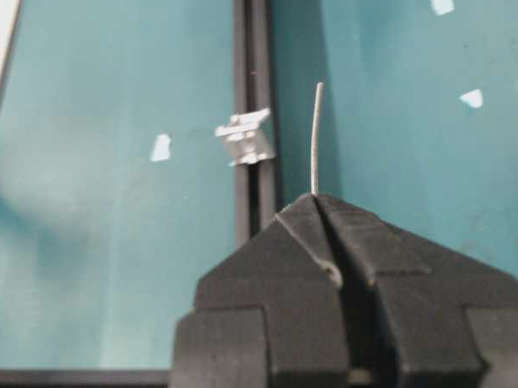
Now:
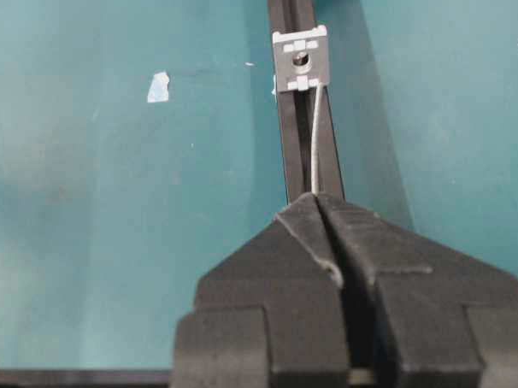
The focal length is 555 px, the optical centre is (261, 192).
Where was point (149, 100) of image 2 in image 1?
[153, 158]
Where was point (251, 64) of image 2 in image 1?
hidden
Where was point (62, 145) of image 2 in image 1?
[89, 199]
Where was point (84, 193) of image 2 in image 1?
[103, 239]
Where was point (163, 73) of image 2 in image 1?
[165, 135]
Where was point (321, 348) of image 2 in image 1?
on the gripper
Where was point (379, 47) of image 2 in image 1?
[340, 105]
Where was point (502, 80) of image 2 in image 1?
[439, 134]
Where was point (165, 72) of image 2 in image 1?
[167, 134]
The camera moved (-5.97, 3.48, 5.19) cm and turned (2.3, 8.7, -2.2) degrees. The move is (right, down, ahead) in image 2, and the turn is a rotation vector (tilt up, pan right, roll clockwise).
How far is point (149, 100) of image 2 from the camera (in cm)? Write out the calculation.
Same point in image 1: (153, 158)
Lens distortion: small
Without the rotation = (153, 158) rotated by (-2.3, -8.7, 2.2) degrees = (63, 173)
Disparity in x = 63 − 149 = -86 px
Pixels from centre = 63 − 261 = -198 px
Depth = (focal length × move right − pixels from centre × move ahead) ÷ disparity = (555 × (-5.97) − (-198) × 5.19) ÷ (-86) = (-3313.35 − (-1027.62)) ÷ (-86) = -2285.73 ÷ (-86) = 26.6 cm
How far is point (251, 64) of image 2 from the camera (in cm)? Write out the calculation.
Same point in image 1: hidden, so can't triangulate
Depth ≈ 27.5 cm
